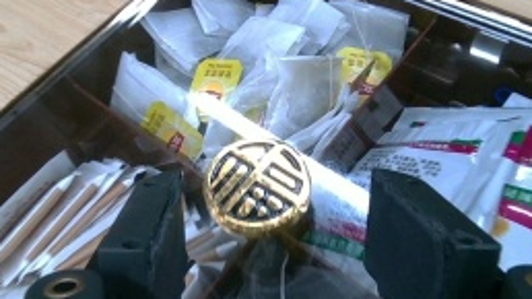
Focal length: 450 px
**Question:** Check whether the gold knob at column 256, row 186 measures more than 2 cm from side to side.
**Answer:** Yes

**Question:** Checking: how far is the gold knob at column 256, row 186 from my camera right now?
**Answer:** 5.5 in

